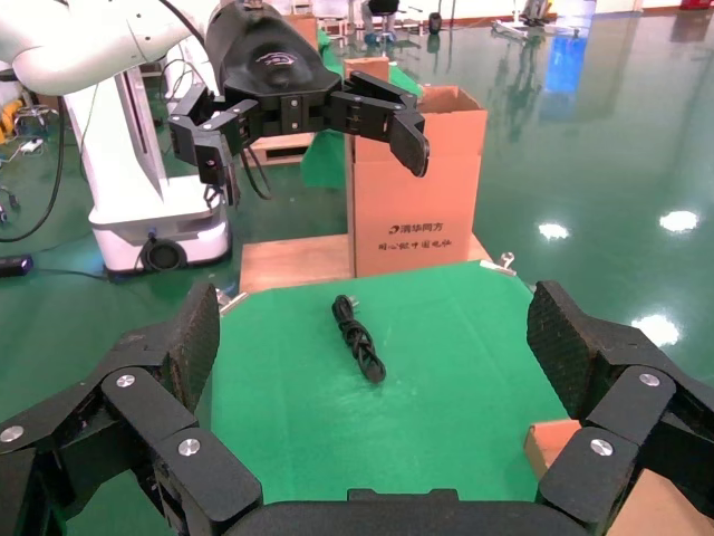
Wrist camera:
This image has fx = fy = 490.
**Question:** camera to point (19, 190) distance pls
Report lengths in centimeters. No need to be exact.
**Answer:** 262 cm.

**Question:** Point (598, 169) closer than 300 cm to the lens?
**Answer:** Yes.

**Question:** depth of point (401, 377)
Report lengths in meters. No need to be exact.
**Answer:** 0.77 m.

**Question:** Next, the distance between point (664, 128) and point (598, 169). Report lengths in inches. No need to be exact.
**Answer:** 33 in.

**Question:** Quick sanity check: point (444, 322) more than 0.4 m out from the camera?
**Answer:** Yes.

